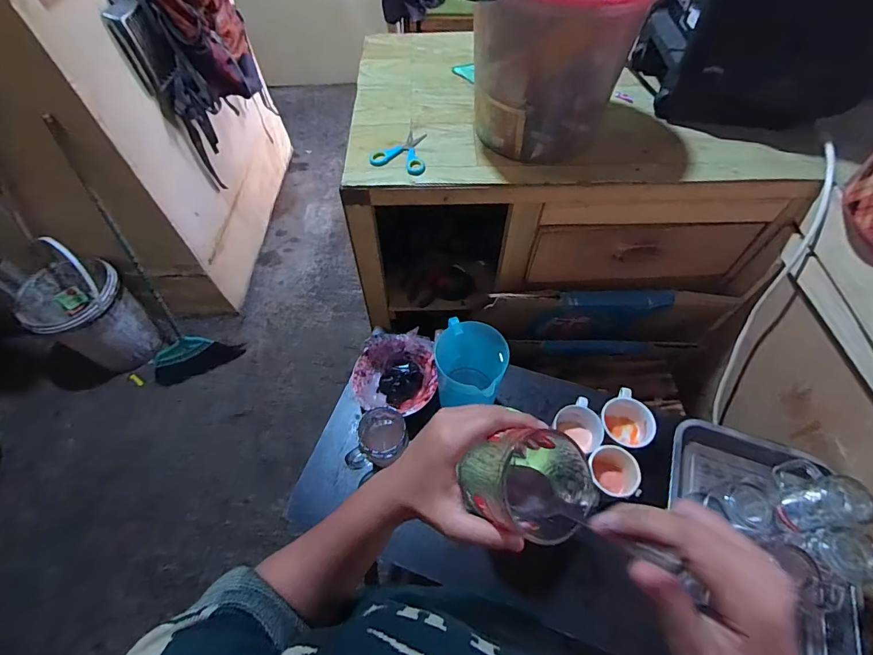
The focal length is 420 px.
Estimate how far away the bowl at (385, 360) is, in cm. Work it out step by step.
Edge pixels: (351, 373), (436, 373)
Real size across the line of sight: about 15.8 cm
Size in pixels = 436 - 351 = 85 px
Distance from the camera = focal length * real size / size in pixels = 420 * 15.8 / 85 = 78.1 cm
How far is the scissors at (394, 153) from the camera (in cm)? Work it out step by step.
Edge pixels: (369, 163), (425, 164)
Real size across the line of sight: about 9.5 cm
Size in pixels = sqrt((425 - 369)^2 + (164 - 163)^2) = 56 px
Distance from the camera = focal length * real size / size in pixels = 420 * 9.5 / 56 = 71.2 cm
